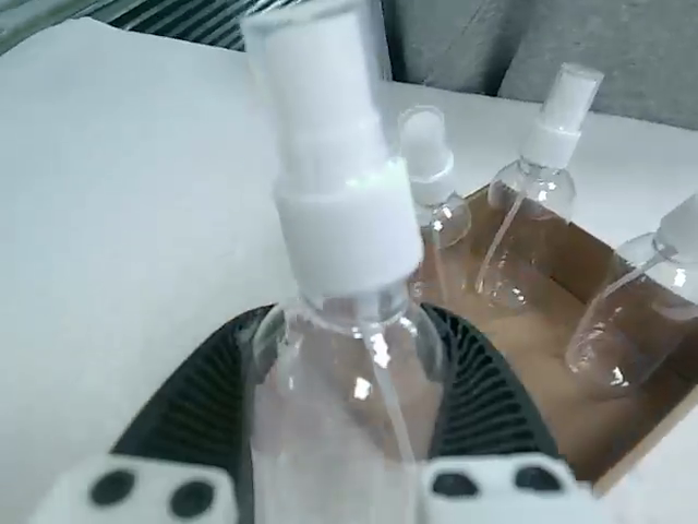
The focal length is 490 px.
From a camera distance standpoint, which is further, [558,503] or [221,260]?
[221,260]

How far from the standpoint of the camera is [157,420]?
89mm

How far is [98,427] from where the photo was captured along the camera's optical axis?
0.28 m

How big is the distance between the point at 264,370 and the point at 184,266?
0.28 metres

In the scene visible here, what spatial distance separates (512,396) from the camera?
98mm

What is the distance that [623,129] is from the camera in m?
0.43

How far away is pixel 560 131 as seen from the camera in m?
0.22

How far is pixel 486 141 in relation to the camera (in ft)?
1.44

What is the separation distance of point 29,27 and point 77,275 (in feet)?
1.71

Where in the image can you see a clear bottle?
(327, 427)

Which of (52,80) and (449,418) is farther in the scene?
(52,80)

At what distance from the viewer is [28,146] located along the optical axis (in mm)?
494

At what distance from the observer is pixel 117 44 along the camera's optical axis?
0.65 meters

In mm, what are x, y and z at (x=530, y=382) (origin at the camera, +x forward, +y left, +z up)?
(280, -98, -68)

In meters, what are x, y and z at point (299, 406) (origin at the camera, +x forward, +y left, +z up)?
(0.106, 0.013, -0.031)

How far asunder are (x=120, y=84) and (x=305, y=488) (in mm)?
589

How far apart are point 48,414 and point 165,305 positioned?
9.2 centimetres

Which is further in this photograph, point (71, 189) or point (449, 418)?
point (71, 189)
